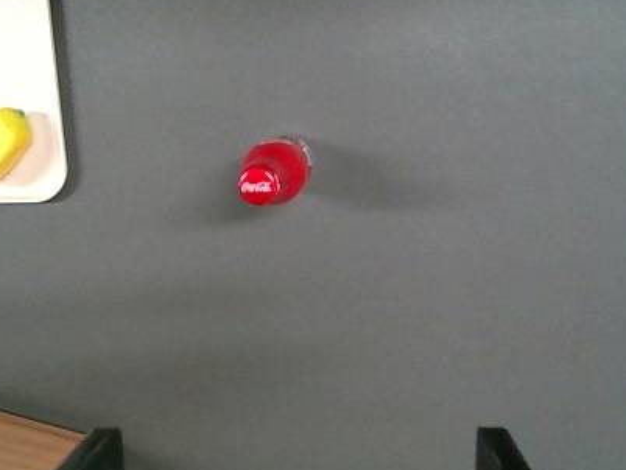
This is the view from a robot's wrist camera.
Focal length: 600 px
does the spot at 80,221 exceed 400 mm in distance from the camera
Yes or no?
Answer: yes
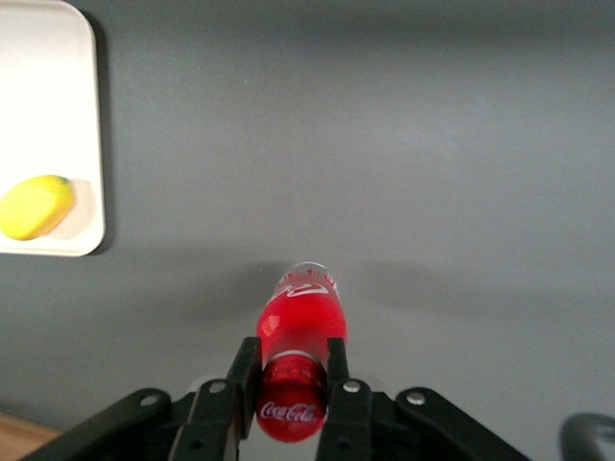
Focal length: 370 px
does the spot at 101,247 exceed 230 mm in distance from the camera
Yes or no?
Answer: yes
